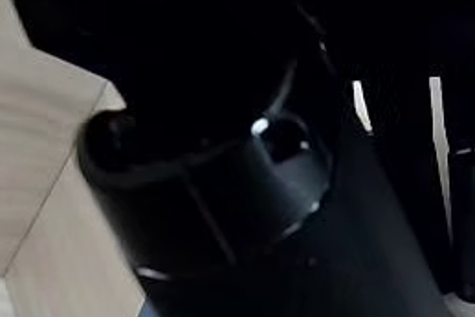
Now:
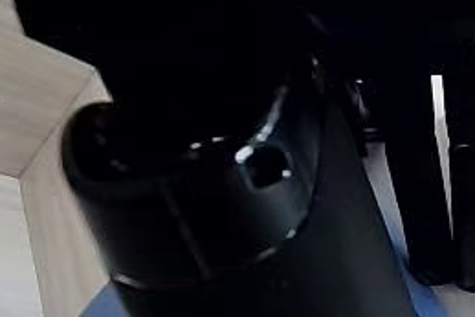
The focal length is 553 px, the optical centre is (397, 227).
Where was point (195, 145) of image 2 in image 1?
on the gripper
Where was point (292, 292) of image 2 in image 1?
on the gripper
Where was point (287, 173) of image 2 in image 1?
on the gripper
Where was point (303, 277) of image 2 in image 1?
on the gripper
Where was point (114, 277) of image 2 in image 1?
on the gripper
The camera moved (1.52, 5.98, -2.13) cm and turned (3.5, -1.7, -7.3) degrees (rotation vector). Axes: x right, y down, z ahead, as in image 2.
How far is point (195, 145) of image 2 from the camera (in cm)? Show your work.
Match in image 1: it moves with the camera, so can't triangulate
Depth by eye: about 5.4 cm
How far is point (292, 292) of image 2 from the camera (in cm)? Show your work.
Match in image 1: it moves with the camera, so can't triangulate
Depth by eye: about 6.2 cm
